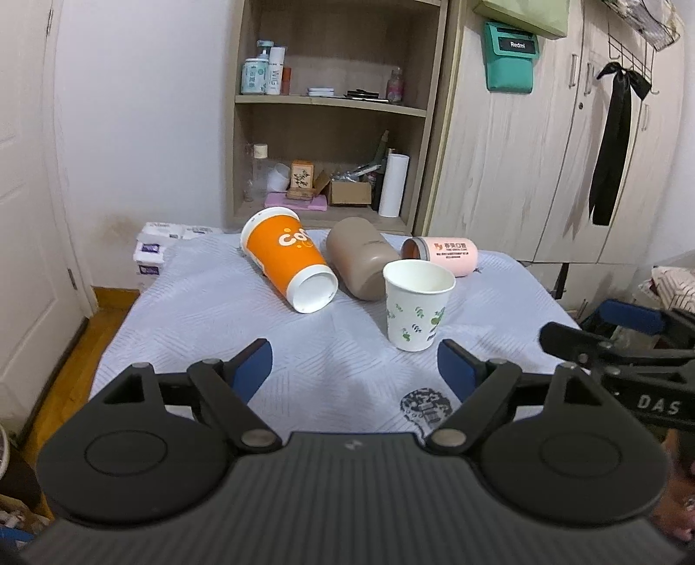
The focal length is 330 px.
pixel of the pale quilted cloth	(x=209, y=312)
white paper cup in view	yep
